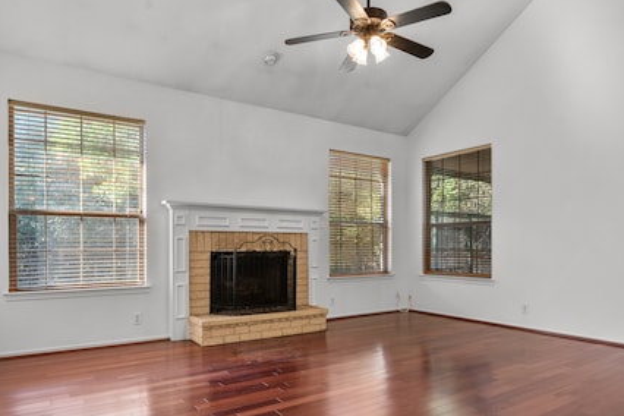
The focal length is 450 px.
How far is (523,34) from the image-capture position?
5938 mm

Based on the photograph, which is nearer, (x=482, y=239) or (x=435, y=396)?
(x=435, y=396)

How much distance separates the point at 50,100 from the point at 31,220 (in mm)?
1225

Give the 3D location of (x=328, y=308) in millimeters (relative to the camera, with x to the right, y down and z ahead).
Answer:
(237, 1412, 6218)

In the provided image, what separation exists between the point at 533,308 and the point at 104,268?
16.7 ft

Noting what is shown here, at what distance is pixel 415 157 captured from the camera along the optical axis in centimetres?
739

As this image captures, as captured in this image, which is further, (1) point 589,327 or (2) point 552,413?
(1) point 589,327

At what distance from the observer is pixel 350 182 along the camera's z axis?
22.9ft

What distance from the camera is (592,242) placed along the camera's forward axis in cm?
502

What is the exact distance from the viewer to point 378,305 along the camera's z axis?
23.1ft

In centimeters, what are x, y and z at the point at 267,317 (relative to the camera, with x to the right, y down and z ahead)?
(-53, 132, 536)

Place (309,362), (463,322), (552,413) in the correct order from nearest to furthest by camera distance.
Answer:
(552,413) → (309,362) → (463,322)

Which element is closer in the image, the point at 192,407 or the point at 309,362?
the point at 192,407

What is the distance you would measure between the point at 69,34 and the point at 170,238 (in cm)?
221

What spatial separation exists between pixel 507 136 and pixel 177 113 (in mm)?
4174

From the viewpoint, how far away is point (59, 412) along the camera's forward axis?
2.95 meters

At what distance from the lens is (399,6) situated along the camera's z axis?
5.28 meters

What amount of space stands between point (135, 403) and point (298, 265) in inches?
130

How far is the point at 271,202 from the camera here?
6.14m

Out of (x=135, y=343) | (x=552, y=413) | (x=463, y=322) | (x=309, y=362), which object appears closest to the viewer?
(x=552, y=413)

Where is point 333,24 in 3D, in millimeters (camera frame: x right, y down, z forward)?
(242, -2025, 5261)

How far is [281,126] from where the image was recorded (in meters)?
6.31

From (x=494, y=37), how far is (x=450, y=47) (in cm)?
66
